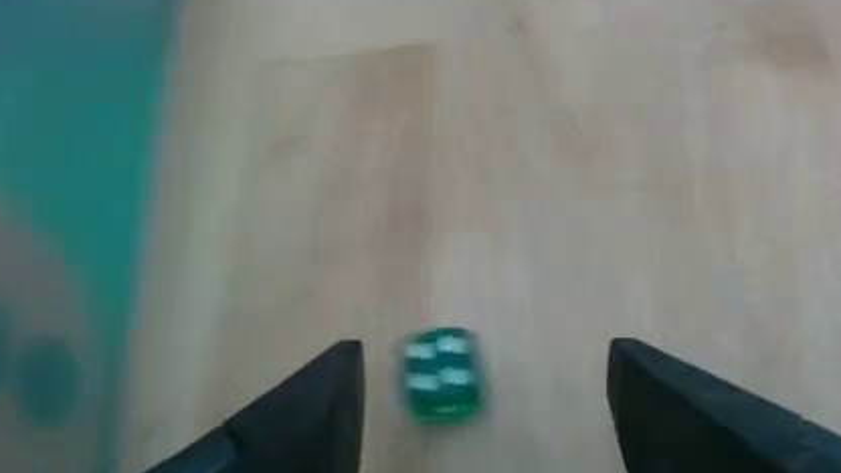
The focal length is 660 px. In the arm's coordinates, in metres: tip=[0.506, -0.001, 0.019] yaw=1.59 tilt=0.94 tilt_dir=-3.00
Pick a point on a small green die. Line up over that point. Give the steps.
Small green die: at (441, 374)
Spot straight below the gripper: (492, 389)
Error right in the image ≈ -0.009 m
Error up in the image ≈ 0.002 m
Image right, in the arm's axes = (cos(yaw), sin(yaw)) = (cos(1.59), sin(1.59)) = (-0.019, 1.000)
Image up, in the arm's axes = (-sin(yaw), cos(yaw)) = (-1.000, -0.019)
Move = error right × image right + error up × image up = -0.009 × (-0.019, 1.000) + 0.002 × (-1.000, -0.019) = (-0.002, -0.009) m
Target = tip + move = (0.506, -0.001) + (-0.002, -0.009) = (0.504, -0.010) m
Distance to move = √((-0.002)² + (-0.009)²) = 0.009 m
Lined up to begin with (within 0.02 m)? 0.009 < 0.02, so yes
